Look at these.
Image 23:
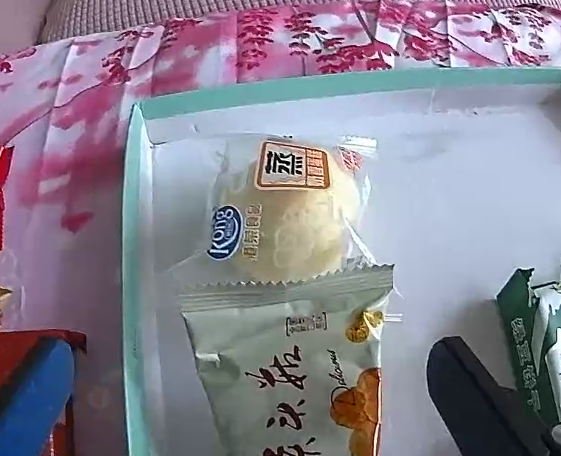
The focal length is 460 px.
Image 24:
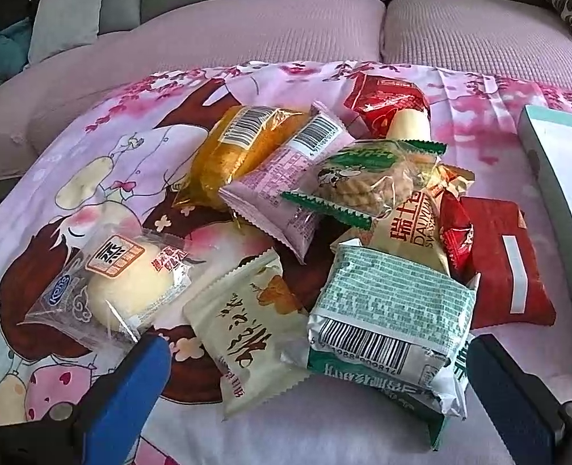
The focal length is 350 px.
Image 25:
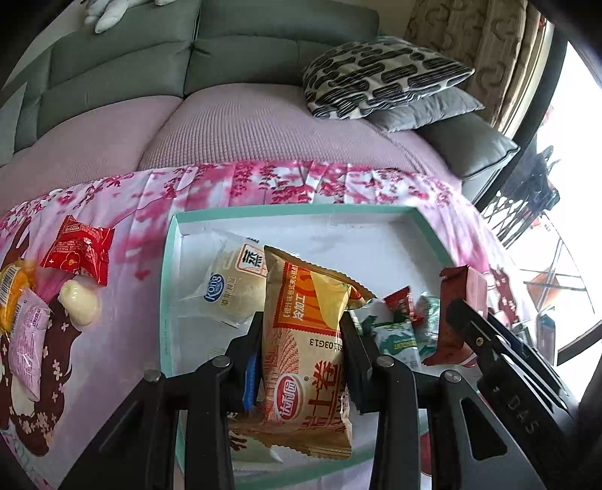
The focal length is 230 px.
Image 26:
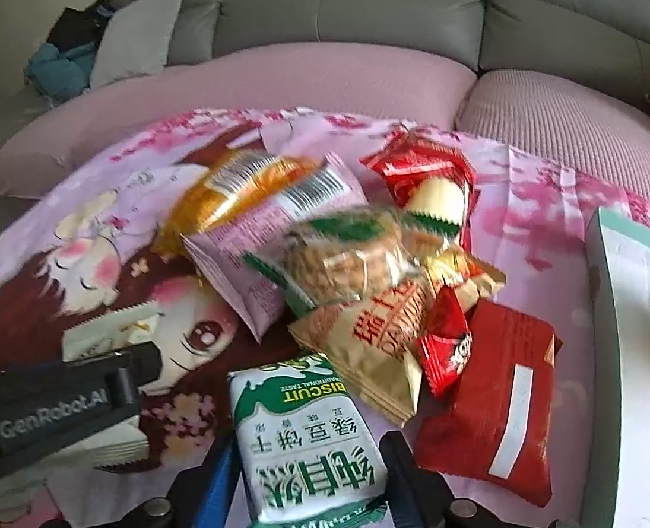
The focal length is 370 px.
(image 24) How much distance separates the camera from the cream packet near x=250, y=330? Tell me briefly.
Somewhere near 16 cm.

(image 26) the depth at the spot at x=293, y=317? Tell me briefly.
Approximately 18 cm.

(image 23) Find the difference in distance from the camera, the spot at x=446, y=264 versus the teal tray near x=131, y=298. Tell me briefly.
Roughly 4 cm.

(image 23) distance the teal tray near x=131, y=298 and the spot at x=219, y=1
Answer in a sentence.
My estimate is 28 cm.

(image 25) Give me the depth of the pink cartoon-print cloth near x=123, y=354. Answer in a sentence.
The depth is 14 cm.

